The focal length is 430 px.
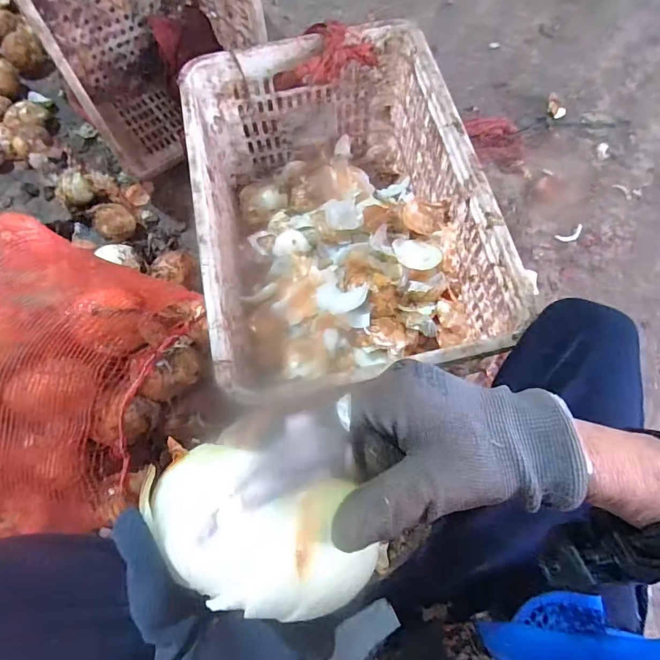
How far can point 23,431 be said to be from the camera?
505mm

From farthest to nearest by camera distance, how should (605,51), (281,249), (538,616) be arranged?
1. (605,51)
2. (281,249)
3. (538,616)

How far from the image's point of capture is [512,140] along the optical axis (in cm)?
87.2

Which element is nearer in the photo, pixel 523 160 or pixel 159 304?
pixel 159 304

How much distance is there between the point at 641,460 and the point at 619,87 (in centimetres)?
104.6

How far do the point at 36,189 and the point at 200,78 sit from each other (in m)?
0.515

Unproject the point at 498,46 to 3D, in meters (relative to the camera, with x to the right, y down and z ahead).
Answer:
(0.383, -0.645, 0.988)

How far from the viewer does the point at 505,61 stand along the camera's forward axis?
97.3cm

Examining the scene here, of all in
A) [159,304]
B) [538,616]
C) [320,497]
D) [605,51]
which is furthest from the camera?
[605,51]

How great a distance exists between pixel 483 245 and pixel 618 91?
2.317ft

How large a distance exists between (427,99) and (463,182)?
151 millimetres

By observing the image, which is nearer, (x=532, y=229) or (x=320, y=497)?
(x=320, y=497)

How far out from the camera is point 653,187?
2.744ft

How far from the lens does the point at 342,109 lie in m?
0.740

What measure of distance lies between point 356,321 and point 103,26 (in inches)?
33.15

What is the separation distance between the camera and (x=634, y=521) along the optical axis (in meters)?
0.217

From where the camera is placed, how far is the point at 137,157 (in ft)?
2.903

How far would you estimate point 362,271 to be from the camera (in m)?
0.614

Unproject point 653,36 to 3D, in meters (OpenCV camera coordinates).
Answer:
(0.727, -0.661, 0.980)

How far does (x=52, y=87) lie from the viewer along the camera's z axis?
101.4 centimetres

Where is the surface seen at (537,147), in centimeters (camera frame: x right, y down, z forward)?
(42.6, -37.5, 88.8)

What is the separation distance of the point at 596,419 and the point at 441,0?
3.775 ft

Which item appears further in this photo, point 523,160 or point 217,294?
point 523,160
